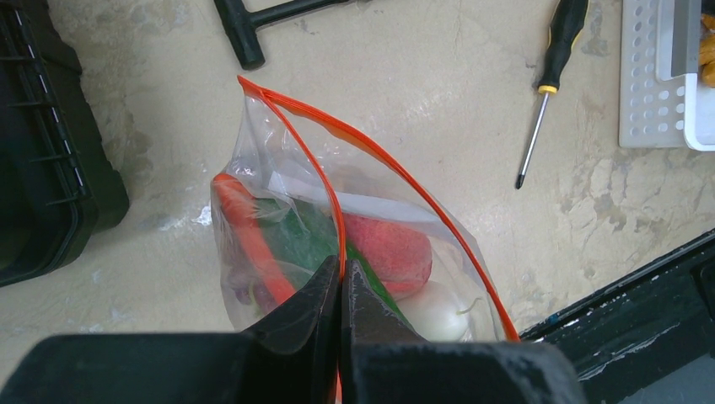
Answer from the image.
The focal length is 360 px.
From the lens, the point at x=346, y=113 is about 34.1 centimeters away.
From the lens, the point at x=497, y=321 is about 38.1 centimeters away.
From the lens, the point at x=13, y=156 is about 19.0 centimeters away.
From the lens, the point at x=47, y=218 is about 19.9 centimeters away.
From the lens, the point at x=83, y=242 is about 22.9 centimeters away.
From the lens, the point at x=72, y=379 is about 3.0 centimeters away.
